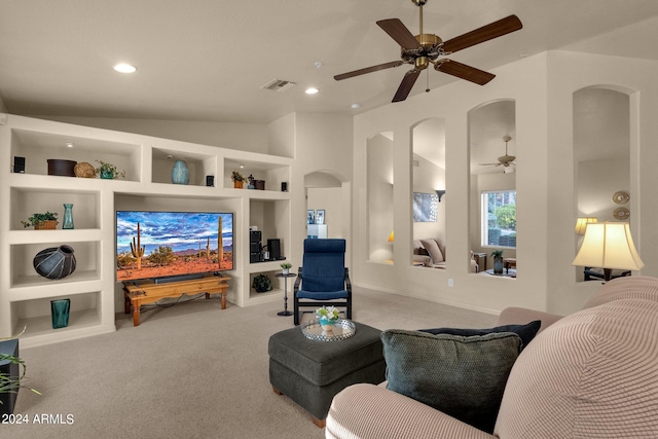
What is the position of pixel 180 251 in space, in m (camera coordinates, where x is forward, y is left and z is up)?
(4.70, 2.00, -0.43)

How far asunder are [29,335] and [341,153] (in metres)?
4.78

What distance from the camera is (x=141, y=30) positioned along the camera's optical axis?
286 centimetres

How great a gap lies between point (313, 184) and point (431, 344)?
5.68 metres

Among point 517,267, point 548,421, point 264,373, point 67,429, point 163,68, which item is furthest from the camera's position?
point 517,267

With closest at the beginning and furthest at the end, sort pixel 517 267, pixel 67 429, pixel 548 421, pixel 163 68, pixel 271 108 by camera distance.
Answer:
pixel 548 421
pixel 67 429
pixel 163 68
pixel 517 267
pixel 271 108

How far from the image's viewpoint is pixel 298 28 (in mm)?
3051

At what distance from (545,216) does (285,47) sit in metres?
3.41

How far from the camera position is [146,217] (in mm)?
4453

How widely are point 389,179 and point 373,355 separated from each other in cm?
534

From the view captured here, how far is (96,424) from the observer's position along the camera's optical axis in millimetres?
2182

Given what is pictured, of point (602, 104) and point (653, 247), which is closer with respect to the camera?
point (653, 247)

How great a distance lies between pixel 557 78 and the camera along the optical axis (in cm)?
398

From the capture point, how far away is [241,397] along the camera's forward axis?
249cm

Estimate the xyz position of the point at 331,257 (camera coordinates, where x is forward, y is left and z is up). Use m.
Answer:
(4.56, -0.03, -0.50)

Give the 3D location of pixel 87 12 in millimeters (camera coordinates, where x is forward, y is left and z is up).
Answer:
(2576, 1780, 1525)

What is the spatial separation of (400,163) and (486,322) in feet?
8.77

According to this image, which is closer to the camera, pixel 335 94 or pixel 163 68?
pixel 163 68

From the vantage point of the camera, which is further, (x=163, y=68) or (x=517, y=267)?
(x=517, y=267)

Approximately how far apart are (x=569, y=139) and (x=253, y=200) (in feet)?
14.9

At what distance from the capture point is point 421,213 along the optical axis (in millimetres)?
7922

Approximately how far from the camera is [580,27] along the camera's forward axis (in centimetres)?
333

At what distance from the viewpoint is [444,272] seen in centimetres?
505
